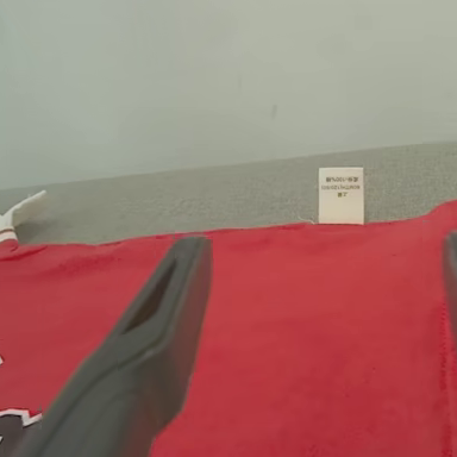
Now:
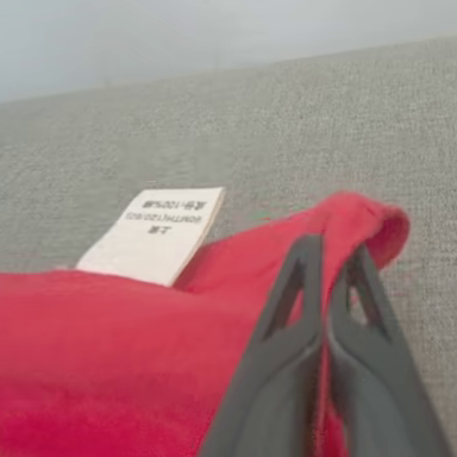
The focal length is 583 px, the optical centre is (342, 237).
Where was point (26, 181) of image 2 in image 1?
[190, 205]
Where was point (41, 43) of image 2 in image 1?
[144, 142]
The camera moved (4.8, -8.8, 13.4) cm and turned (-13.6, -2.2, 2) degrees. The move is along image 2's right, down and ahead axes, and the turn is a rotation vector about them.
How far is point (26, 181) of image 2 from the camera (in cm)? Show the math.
In image 1: (190, 205)
Lens distortion: small
Without the rotation = (190, 205) rotated by (13.6, 2.2, -2) degrees = (205, 68)
Parallax in x = 205 - 26 = 179 px
Pixels from centre = 205 - 342 = -137 px
Depth = (focal length × move right - pixels from centre × move ahead) / parallax = (583 × 4.8 - (-137) × 13.4) / 179 = (2798.4 - (-1835.8)) / 179 = 4634.2 / 179 = 25.9 cm
